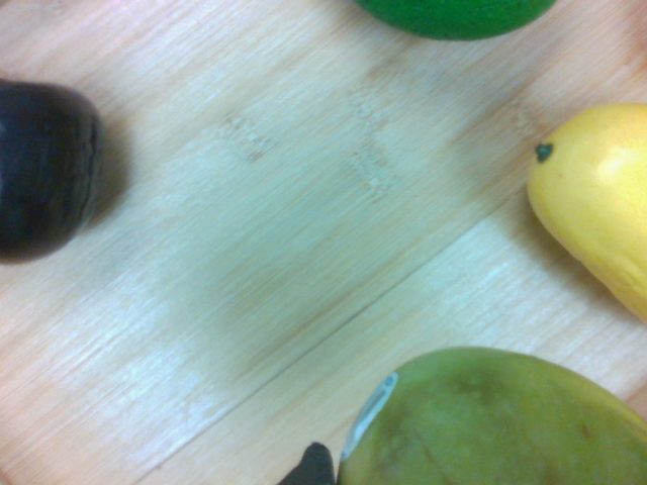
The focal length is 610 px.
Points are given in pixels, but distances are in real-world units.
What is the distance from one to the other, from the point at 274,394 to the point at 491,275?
0.085 metres

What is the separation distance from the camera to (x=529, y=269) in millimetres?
213

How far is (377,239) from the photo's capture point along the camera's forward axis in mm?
210

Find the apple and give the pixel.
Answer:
(494, 424)

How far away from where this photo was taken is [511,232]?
0.697 ft

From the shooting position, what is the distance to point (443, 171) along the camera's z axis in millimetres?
211

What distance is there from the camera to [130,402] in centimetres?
20.5

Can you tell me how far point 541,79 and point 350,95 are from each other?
6.6 cm

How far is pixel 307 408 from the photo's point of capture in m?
0.209

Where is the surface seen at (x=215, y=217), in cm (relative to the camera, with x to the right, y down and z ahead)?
(-3.7, -0.6, 20.6)

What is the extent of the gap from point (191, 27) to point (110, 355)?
112 millimetres

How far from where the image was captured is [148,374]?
0.673ft

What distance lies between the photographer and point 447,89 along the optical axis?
210 millimetres

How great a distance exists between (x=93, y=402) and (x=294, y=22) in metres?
0.143

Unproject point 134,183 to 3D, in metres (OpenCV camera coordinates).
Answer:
(-0.063, -0.018, 0.204)
